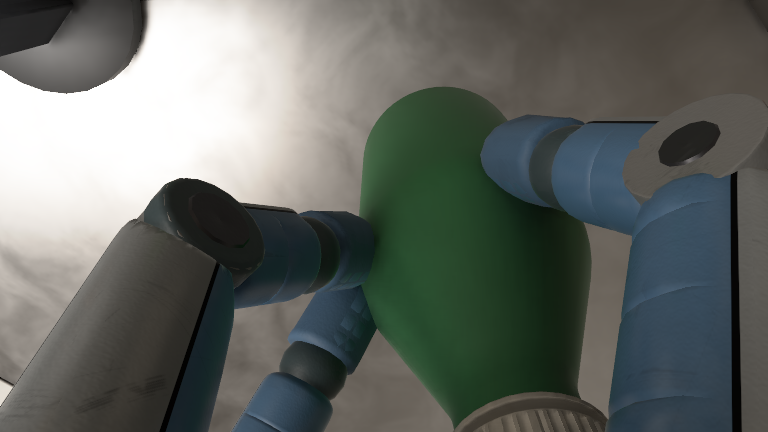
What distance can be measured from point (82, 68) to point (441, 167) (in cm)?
32.7

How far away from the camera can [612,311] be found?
47.9 cm

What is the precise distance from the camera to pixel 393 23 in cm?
36.2

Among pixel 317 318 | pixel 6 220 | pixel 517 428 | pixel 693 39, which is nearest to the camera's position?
pixel 517 428

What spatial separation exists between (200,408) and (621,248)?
0.45m

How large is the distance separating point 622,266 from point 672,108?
0.467 feet

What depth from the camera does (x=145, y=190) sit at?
0.42m

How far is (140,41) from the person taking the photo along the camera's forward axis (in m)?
0.37

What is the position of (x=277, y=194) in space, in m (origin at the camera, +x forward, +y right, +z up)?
(0.422, -0.087, 0.018)

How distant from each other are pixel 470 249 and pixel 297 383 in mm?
57

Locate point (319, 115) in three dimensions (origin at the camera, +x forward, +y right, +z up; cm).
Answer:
(39.2, -4.9, 7.7)

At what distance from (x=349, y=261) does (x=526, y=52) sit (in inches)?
11.72

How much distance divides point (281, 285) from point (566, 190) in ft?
0.20

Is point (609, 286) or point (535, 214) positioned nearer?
point (535, 214)

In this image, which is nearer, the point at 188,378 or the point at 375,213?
the point at 188,378

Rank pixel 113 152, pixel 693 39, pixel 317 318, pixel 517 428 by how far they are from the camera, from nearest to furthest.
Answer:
pixel 517 428, pixel 317 318, pixel 693 39, pixel 113 152

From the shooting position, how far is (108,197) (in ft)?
1.39

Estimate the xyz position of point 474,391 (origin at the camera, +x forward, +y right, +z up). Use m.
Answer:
(0.098, 0.017, -0.034)

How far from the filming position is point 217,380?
0.07m

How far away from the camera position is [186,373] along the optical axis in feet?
0.21

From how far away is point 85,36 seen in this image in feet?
1.14

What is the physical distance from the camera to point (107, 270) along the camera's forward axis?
0.238 ft

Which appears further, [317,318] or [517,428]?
[317,318]
